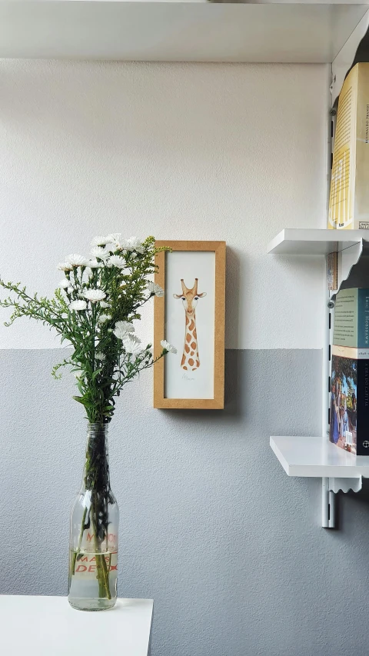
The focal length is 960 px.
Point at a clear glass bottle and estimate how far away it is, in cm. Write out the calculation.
Pixel: (94, 531)
Endpoints: (91, 610), (98, 424)
Size in pixels = sqrt((98 - 91)^2 + (610 - 424)^2) = 186 px
Actual size: about 27.1 cm
Distance = focal length * actual size / size in pixels = 960 * 27.1 / 186 = 139.9 cm
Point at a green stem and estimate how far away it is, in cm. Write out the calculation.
Pixel: (100, 561)
Endpoints: (94, 501), (108, 598)
Size in pixels = sqrt((108 - 94)^2 + (598 - 501)^2) = 98 px
Actual size: about 14.3 cm
Distance = focal length * actual size / size in pixels = 960 * 14.3 / 98 = 140.1 cm
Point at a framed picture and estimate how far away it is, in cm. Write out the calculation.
Pixel: (191, 324)
Endpoints: (189, 407), (192, 241)
Size in pixels = sqrt((192 - 189)^2 + (407 - 241)^2) = 166 px
Actual size: about 27.4 cm
Distance = focal length * actual size / size in pixels = 960 * 27.4 / 166 = 158.5 cm
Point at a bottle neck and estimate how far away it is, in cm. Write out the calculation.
Pixel: (97, 460)
Endpoints: (96, 491), (97, 424)
Size in pixels = sqrt((97 - 96)^2 + (491 - 424)^2) = 67 px
Actual size: about 9.9 cm
Distance = focal length * actual size / size in pixels = 960 * 9.9 / 67 = 141.9 cm
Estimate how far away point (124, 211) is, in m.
1.614
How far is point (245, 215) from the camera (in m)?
1.610
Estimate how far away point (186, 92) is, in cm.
161.3
